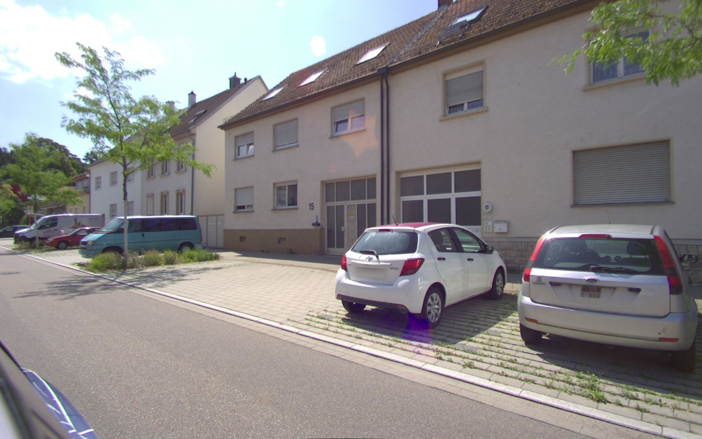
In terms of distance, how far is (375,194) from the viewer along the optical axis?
14.3 m

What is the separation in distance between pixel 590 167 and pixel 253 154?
1499 cm

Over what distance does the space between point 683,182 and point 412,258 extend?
25.1 feet

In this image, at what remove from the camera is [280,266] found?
1319 cm

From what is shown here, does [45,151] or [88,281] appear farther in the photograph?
[45,151]

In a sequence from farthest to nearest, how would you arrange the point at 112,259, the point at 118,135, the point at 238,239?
the point at 238,239 > the point at 112,259 > the point at 118,135

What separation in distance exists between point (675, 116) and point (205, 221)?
21.8 metres

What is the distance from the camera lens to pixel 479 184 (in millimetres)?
11747

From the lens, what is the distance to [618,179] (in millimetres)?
9268

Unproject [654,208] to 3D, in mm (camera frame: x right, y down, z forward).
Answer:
(7360, -222, 8692)

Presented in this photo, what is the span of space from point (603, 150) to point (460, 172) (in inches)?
156

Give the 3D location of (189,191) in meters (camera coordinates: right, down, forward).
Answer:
(-10.18, -1.66, 23.74)

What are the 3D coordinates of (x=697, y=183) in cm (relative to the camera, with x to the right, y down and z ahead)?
(794, -76, 823)

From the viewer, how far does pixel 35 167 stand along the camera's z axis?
2497cm

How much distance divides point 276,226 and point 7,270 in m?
10.2

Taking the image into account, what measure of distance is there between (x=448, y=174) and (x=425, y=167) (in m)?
0.84

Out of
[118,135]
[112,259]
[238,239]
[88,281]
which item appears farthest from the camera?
[238,239]

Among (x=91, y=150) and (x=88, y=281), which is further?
(x=91, y=150)

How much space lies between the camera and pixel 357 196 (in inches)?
585

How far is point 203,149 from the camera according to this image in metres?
23.8

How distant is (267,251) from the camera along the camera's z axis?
18.1m

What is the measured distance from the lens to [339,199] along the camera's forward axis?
1555cm

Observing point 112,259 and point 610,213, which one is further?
point 112,259
